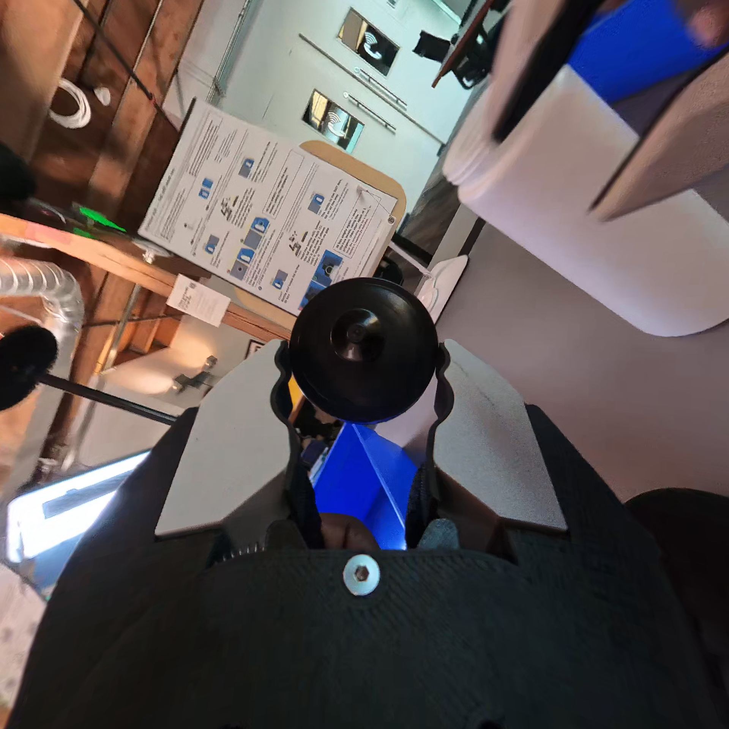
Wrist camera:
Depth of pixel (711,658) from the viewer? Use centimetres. 14 centimetres.
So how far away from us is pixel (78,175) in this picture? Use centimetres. 315 centimetres.
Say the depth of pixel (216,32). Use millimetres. 3670 millimetres.
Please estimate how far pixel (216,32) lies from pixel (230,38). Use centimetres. 17 centimetres.
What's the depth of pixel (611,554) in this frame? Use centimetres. 6 centimetres.
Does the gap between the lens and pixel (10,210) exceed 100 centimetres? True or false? True.
